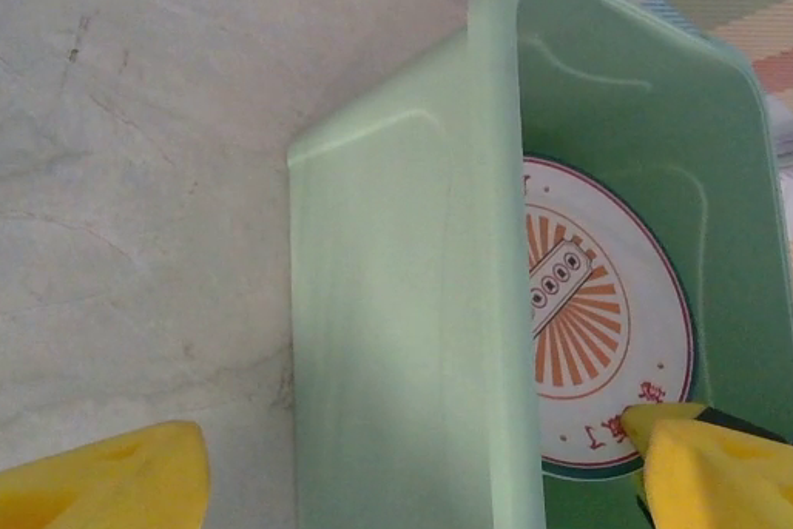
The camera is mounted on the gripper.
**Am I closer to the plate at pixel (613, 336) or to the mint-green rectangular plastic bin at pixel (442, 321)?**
the mint-green rectangular plastic bin

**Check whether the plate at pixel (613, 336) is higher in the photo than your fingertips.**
yes

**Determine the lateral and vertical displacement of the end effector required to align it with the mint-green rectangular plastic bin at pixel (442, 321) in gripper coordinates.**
0.007 m to the right; 0.053 m down

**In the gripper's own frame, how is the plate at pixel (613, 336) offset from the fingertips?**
0.102 m to the right; 0.124 m down; 0.196 m forward

